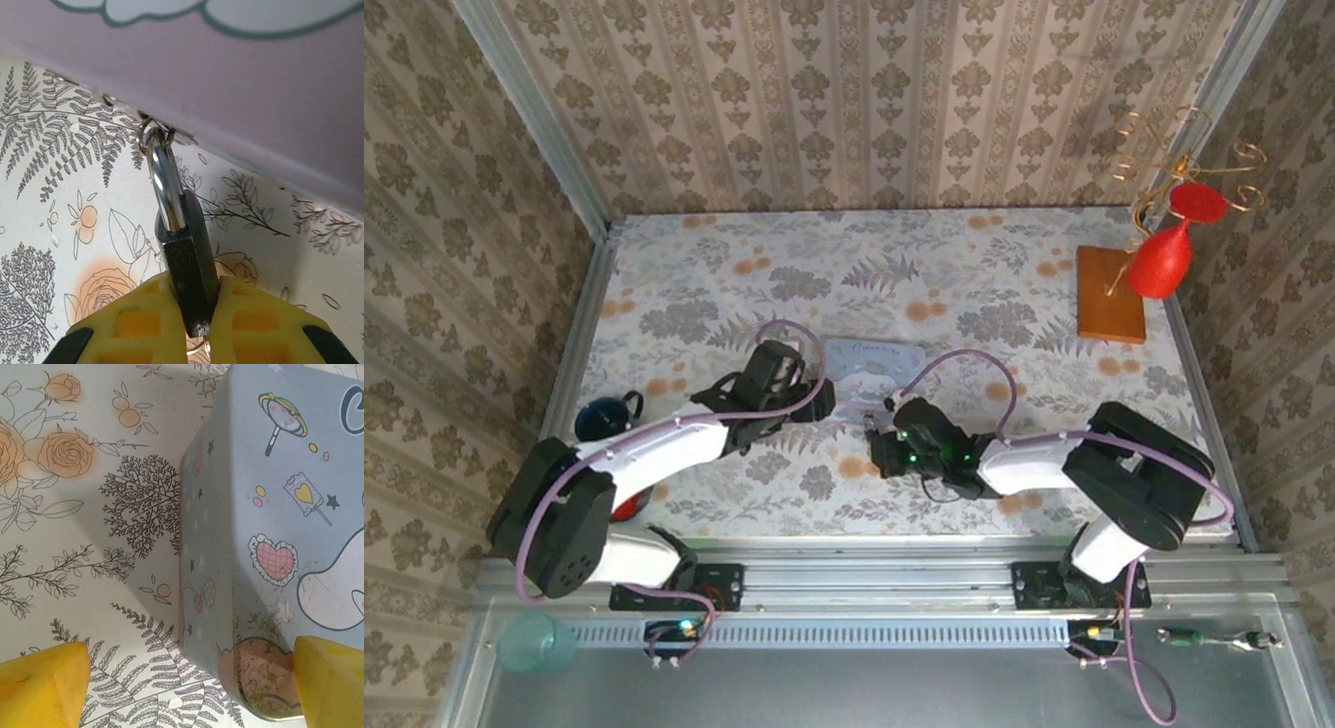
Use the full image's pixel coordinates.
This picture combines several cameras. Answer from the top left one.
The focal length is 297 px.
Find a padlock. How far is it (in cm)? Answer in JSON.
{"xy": [190, 265], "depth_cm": 7.4}
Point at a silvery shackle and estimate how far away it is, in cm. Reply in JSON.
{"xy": [164, 182], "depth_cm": 7.4}
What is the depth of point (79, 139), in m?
0.150
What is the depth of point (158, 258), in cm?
11.6
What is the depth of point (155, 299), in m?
0.076
